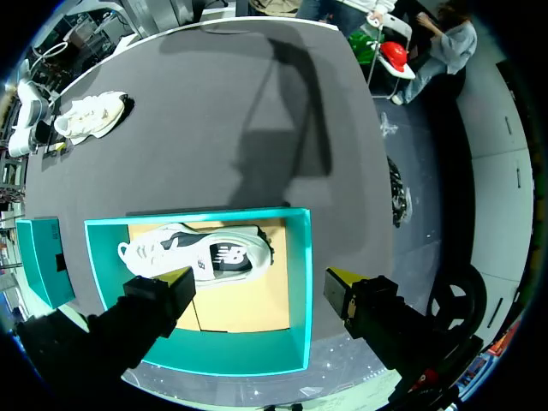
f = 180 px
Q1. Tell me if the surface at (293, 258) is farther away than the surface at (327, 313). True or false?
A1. false

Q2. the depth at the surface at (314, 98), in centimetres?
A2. approx. 36.8 cm

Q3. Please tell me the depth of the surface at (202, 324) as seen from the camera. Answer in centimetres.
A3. approx. 33.5 cm

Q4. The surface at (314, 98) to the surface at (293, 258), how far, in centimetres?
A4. approx. 35.6 cm

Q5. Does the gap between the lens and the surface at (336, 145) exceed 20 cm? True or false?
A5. true

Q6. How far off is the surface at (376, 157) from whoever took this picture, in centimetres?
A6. approx. 38.3 cm

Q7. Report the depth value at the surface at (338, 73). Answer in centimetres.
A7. approx. 37.6 cm

